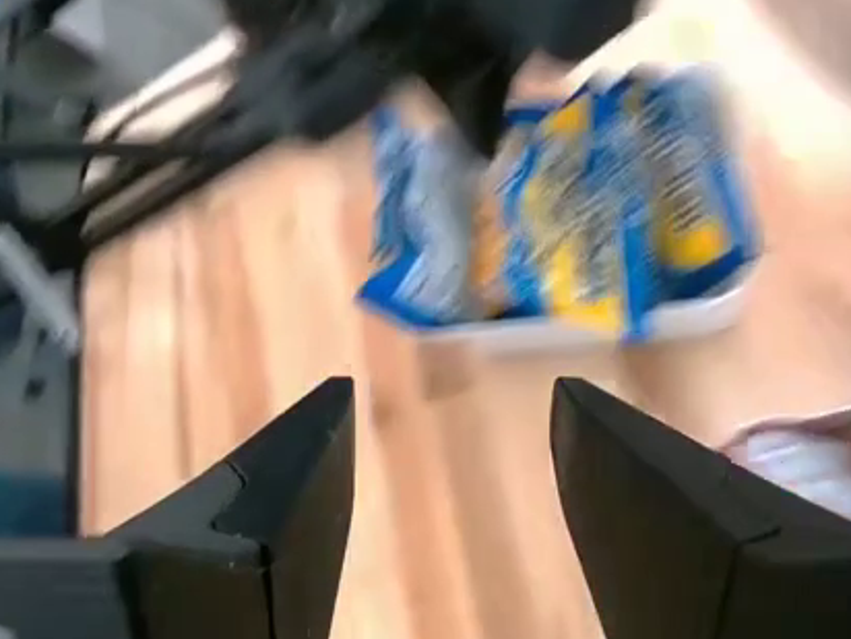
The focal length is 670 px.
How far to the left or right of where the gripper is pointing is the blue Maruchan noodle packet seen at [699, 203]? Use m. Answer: Right by 0.134 meters.
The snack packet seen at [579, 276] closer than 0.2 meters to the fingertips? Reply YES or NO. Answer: NO.
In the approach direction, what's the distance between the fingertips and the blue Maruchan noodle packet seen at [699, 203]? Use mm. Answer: 211 millimeters.
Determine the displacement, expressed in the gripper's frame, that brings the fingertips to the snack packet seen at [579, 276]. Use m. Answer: Right by 0.083 meters, down by 0.053 meters and forward by 0.216 meters.
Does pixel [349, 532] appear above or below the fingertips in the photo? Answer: Below.
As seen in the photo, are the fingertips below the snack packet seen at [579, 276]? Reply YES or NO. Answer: YES.
